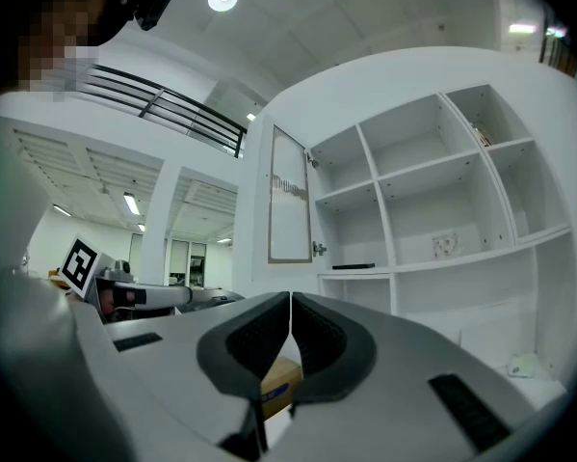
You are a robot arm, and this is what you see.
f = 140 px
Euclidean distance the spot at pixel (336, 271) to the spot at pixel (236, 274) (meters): 1.356
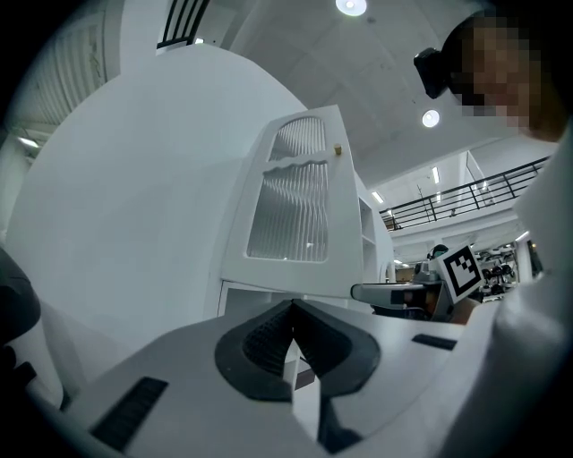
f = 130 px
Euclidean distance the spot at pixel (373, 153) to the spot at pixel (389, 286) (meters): 5.664
